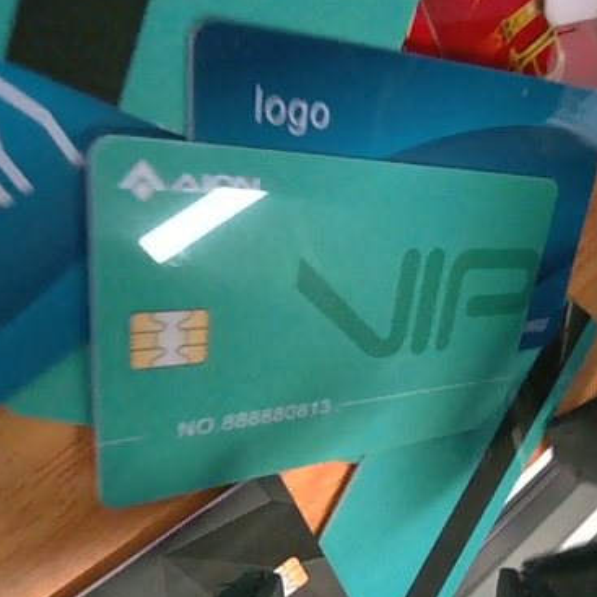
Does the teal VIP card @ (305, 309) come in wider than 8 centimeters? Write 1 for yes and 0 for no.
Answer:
0
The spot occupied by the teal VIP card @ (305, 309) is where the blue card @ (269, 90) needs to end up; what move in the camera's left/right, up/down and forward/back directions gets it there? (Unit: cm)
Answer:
0 centimeters right, 3 centimeters down, 2 centimeters forward.
